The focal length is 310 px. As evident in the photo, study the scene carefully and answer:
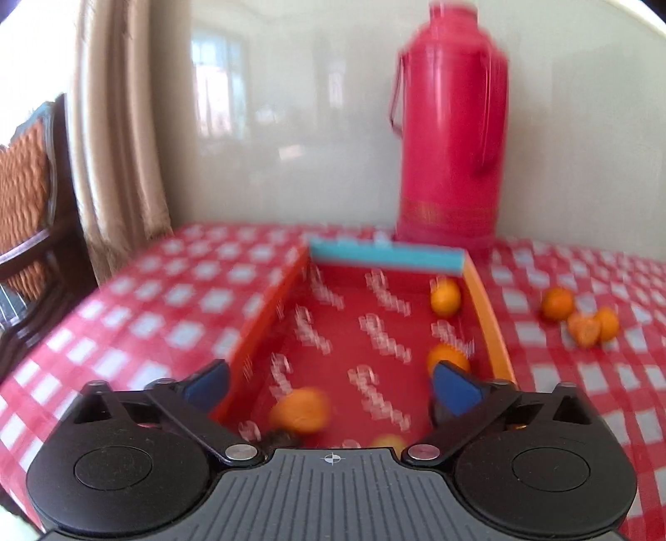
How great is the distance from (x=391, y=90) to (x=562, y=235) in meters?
0.408

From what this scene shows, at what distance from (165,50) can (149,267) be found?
462 mm

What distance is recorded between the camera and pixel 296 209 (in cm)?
55.7

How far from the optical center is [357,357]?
9.93 inches

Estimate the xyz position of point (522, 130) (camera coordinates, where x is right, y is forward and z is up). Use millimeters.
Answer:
(319, 403, 264)

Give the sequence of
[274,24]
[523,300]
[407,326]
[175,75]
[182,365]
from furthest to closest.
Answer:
[175,75], [274,24], [523,300], [407,326], [182,365]

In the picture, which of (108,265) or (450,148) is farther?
(108,265)

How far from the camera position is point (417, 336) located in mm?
273

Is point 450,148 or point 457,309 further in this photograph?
point 450,148

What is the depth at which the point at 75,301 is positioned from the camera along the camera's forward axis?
549mm

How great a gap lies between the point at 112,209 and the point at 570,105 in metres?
0.858

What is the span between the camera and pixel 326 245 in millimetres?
319

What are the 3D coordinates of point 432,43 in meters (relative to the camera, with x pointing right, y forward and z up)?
(0.115, 0.263, 0.282)

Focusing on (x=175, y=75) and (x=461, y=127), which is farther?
(x=175, y=75)

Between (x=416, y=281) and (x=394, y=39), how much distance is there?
1.303 ft

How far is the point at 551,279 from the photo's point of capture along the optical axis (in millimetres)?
350

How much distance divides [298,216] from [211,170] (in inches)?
7.92

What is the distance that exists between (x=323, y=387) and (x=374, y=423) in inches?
1.93

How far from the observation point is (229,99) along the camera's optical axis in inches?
18.63

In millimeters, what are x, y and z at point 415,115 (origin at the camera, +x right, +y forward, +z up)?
(101, 331, 211)

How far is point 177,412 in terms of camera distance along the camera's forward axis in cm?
7.3

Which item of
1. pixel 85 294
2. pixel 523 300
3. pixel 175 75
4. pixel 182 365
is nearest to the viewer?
pixel 182 365

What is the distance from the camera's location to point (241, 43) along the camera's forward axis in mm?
415
